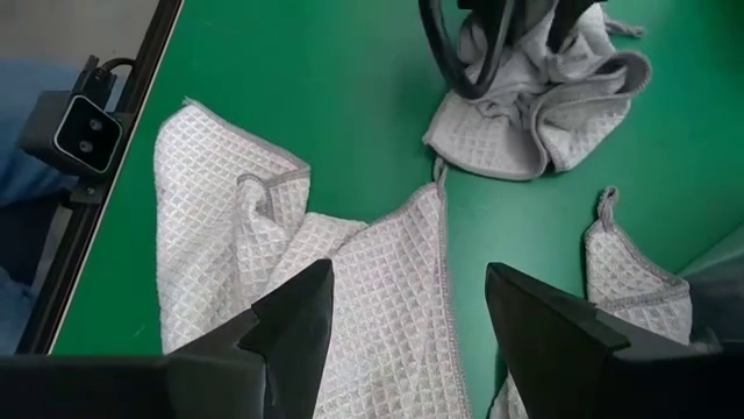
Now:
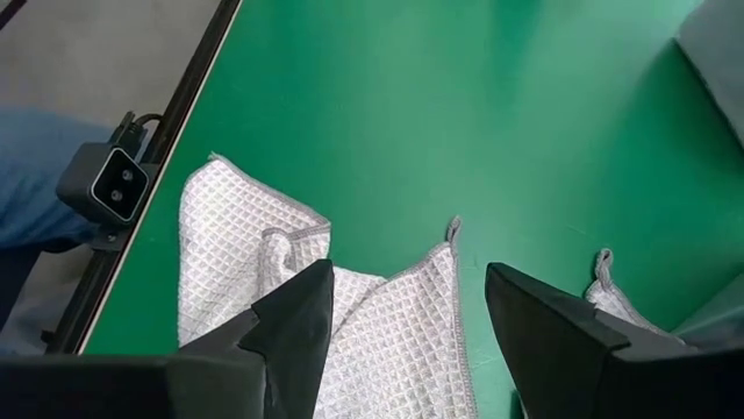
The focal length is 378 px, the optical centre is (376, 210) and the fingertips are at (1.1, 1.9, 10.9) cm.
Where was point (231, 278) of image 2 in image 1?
[209, 228]
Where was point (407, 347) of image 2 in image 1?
[388, 293]
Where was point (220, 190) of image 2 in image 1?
[195, 136]
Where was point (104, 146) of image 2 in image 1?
[66, 93]
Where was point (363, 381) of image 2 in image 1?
[336, 328]
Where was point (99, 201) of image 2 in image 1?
[66, 153]
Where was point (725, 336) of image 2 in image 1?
[740, 276]
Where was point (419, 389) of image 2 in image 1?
[399, 335]
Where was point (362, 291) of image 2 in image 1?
[340, 237]
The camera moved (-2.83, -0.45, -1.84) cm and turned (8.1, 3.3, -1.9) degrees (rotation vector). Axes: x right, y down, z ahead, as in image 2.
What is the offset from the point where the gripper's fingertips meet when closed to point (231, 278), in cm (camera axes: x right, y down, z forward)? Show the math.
Match in image 1: (209, 228)
Lens distortion: small
Corrected for the turn = (209, 228) rotated by (-8.1, -3.3, 1.9) degrees = (178, 277)
Disparity in x = 178 - 231 = -53 px
Pixels from centre = 178 - 376 = -198 px
Depth = (focal length × move right - pixels from centre × move ahead) / disparity = (378 × (-2.83) - (-198) × (-1.84)) / (-53) = (-1069.74 - 364.32) / (-53) = -1434.06 / (-53) = 27.1 cm
Right of the camera = (x - centre x) × depth / focal length = (231 - 376) × 27.1 / 378 = -10.4 cm
Down from the camera = (y - centre y) × depth / focal length = (278 - 210) × 27.1 / 378 = 4.9 cm
Offset = (right, down, depth) - fingertips = (-10.4, 4.9, 27.1) - (1.1, 1.9, 10.9) = (-11.5, 3.0, 16.2) cm
Between the fingers? no
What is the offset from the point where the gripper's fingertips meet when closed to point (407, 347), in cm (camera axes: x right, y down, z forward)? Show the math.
Match in image 1: (388, 293)
Lens distortion: small
Corrected for the turn = (388, 293) rotated by (-8.1, -3.3, 1.9) degrees = (362, 351)
Disparity in x = 362 - 407 = -45 px
Pixels from centre = 362 - 376 = -14 px
Depth = (focal length × move right - pixels from centre × move ahead) / disparity = (378 × (-2.83) - (-14) × (-1.84)) / (-45) = (-1069.74 - 25.76) / (-45) = -1095.5 / (-45) = 24.3 cm
Right of the camera = (x - centre x) × depth / focal length = (407 - 376) × 24.3 / 378 = 2.0 cm
Down from the camera = (y - centre y) × depth / focal length = (347 - 210) × 24.3 / 378 = 8.8 cm
Offset = (right, down, depth) - fingertips = (2.0, 8.8, 24.3) - (1.1, 1.9, 10.9) = (0.9, 6.9, 13.4) cm
Between the fingers? no
